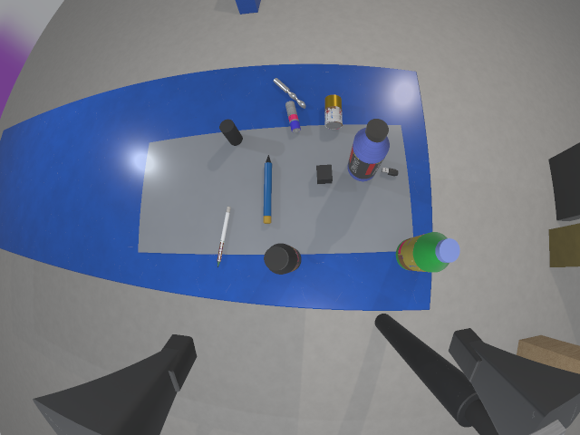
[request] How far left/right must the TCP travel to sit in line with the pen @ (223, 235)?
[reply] 15.2 centimeters to the left
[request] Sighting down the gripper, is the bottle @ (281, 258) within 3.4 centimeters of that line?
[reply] no
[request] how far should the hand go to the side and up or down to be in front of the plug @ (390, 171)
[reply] 15.1 centimeters to the right / 5.6 centimeters up
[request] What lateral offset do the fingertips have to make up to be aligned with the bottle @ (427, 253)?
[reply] 15.6 centimeters to the right
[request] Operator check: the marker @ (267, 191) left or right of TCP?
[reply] left
